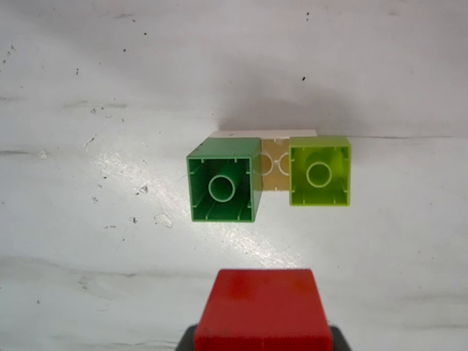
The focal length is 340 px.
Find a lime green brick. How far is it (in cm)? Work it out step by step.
Pixel: (317, 154)
Endpoints: (289, 171), (350, 171)
Apparent span = 350 − 289 = 61 px
Actual span ≈ 3.2 cm
Distance = focal length × actual span ÷ apparent span = 340 × 3.2 ÷ 61 = 17.8 cm
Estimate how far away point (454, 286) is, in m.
0.229
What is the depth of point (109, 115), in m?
0.224
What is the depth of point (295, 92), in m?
0.209
